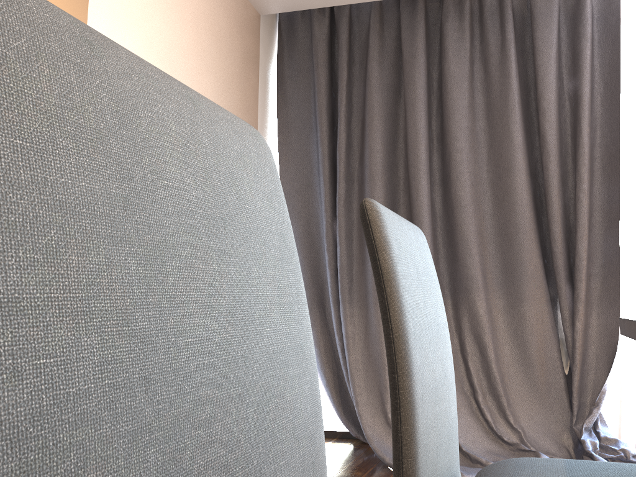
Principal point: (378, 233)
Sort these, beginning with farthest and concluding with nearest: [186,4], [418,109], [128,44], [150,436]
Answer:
[418,109]
[186,4]
[128,44]
[150,436]

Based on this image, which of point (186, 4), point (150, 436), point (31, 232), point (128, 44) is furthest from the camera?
point (186, 4)

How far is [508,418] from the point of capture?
2.84 meters

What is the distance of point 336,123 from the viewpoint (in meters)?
3.41

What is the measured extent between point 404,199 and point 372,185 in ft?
0.69

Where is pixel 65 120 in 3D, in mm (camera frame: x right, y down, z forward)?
(-156, -56, 273)

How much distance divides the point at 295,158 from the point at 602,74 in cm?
186

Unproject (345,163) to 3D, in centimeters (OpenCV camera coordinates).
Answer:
(-19, -41, 323)

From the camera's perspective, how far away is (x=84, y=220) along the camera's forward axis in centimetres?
27

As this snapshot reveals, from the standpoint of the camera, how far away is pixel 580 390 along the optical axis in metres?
2.87

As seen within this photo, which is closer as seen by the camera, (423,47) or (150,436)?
(150,436)

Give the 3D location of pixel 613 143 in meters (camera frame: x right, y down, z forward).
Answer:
(1.29, -0.49, 2.99)

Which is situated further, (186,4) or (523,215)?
(523,215)

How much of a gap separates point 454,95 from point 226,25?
4.25ft

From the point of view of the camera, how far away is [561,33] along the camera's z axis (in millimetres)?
3155

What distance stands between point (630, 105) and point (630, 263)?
0.94 meters

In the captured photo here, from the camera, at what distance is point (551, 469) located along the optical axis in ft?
3.32

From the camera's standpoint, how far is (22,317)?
22 centimetres

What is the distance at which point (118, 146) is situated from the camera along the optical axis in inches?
12.0

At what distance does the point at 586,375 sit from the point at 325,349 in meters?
1.45

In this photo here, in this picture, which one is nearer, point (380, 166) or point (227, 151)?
point (227, 151)

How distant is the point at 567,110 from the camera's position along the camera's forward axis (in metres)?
3.11

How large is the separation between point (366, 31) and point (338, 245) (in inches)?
53.4
